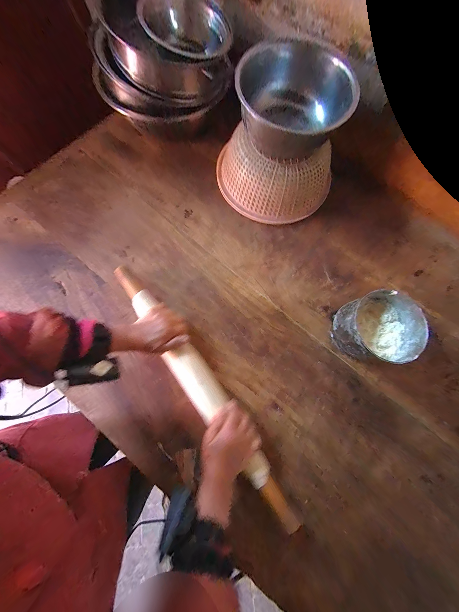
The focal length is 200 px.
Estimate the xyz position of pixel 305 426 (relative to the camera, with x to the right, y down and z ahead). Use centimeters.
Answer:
(15.5, 24.7, 41.7)

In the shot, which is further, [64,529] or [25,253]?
[25,253]

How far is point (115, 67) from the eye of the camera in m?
0.462

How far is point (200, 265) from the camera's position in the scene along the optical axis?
1.596 feet

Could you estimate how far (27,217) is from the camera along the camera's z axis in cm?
50.3

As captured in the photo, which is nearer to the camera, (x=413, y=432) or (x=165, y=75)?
(x=413, y=432)

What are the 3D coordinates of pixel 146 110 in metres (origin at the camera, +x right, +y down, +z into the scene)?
(-0.199, -0.468, 0.489)

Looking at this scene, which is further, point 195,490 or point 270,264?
point 270,264

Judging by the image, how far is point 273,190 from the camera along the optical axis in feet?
1.504

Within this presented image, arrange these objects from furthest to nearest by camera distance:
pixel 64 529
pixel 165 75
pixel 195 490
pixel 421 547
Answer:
1. pixel 165 75
2. pixel 421 547
3. pixel 195 490
4. pixel 64 529

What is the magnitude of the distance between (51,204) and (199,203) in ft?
1.232

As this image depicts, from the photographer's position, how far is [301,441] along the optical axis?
16.17 inches

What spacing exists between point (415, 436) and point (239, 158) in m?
0.698

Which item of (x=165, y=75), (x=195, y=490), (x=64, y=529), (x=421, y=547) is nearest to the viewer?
(x=64, y=529)

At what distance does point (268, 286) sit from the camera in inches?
19.14

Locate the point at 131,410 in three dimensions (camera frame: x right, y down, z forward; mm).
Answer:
(-202, 215, 421)

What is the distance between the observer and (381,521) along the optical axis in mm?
403

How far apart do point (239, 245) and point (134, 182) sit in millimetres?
332

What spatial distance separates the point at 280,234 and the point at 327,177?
0.565 ft

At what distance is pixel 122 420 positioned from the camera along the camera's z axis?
1.361 feet

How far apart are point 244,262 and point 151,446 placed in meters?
0.441

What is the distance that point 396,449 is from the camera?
1.349 feet

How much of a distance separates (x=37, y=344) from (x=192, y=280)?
0.944 ft
